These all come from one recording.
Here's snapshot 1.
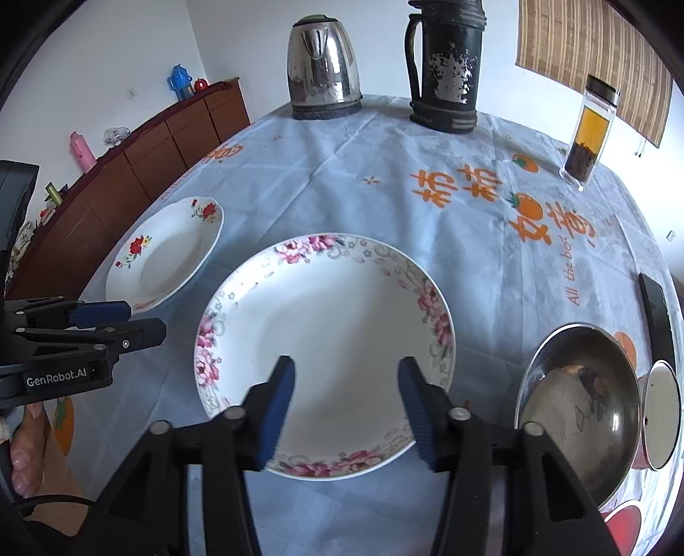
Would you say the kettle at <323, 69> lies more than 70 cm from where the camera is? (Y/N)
N
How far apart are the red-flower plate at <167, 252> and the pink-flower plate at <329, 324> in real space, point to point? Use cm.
23.3 cm
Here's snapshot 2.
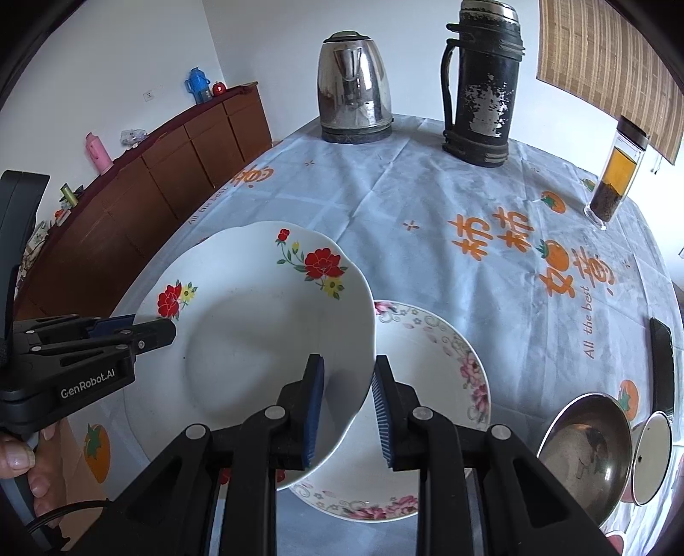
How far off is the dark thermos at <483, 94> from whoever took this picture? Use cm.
28.8 cm
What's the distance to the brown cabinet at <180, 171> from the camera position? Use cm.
149.9 cm
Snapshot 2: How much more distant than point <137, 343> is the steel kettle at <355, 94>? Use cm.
28.5 cm
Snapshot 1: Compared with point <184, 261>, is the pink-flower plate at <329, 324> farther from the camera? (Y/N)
N
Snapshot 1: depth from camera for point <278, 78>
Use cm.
154.0 cm
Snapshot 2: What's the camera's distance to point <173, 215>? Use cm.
160.5 cm
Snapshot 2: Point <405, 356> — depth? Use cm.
20.7 cm
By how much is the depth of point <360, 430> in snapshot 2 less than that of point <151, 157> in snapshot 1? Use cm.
109.6 cm
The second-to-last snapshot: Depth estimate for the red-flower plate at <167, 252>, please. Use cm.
27.0 cm
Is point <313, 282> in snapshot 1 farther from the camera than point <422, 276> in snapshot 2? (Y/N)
N
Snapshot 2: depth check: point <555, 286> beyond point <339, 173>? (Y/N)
N
